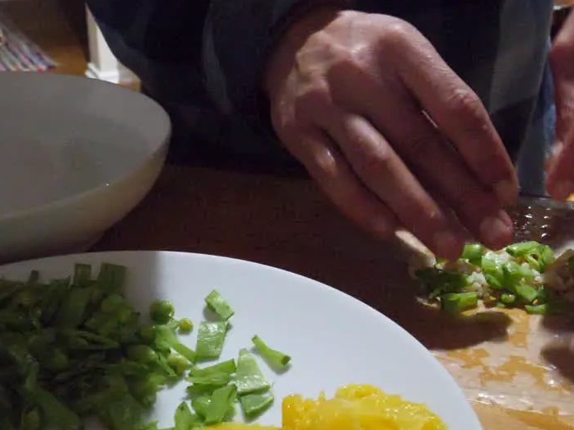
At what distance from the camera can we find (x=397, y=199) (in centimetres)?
62

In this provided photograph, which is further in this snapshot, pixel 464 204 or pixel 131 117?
pixel 131 117

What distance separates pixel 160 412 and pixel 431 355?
0.18 m

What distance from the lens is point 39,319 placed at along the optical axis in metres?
0.61

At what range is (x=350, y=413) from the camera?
0.49 metres

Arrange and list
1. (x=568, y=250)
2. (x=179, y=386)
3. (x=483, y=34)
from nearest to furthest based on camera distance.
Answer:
(x=179, y=386)
(x=568, y=250)
(x=483, y=34)

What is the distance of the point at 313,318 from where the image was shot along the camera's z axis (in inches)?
23.7

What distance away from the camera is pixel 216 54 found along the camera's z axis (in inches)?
28.1

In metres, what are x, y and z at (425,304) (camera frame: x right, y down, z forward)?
(0.11, 0.07, 0.68)

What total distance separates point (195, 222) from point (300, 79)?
0.21m

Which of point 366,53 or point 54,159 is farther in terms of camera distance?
point 54,159

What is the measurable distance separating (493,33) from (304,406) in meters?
0.57

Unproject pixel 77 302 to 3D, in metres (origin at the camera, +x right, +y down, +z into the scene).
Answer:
(-0.15, 0.06, 0.61)

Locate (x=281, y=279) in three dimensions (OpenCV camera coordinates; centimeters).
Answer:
(0, 5, 63)

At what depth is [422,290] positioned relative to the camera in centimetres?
69

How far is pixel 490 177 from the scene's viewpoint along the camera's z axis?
624 mm

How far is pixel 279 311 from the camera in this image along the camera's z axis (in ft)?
2.04

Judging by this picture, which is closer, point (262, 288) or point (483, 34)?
point (262, 288)

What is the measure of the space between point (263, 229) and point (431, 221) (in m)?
0.21

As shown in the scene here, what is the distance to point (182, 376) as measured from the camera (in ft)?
1.93

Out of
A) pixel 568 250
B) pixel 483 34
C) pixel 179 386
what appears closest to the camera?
pixel 179 386

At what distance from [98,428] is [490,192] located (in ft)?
1.08

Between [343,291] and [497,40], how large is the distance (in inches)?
16.0
